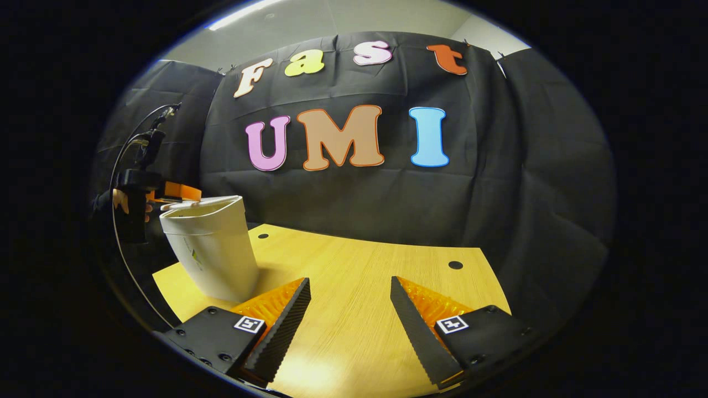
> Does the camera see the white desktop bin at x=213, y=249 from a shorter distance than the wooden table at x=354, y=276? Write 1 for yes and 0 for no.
1
